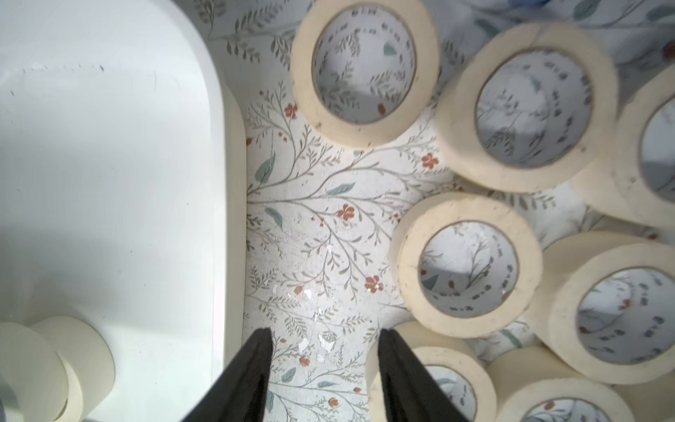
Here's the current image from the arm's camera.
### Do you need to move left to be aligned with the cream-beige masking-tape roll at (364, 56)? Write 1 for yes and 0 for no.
0

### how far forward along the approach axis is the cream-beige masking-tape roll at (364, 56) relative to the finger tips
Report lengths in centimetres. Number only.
19

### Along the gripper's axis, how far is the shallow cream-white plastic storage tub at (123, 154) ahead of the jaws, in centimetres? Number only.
18

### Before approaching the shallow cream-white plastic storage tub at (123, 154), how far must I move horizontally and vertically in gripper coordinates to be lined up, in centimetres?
left 22, then up 2

